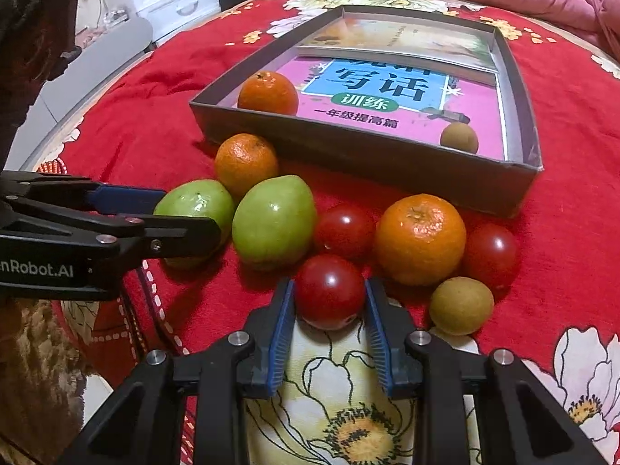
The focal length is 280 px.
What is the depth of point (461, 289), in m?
0.10
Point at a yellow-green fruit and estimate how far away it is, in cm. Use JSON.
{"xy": [461, 304], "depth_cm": 9.8}
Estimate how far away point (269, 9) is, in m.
0.44
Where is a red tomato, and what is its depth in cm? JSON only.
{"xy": [330, 291], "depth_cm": 10.3}
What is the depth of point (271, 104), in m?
0.16
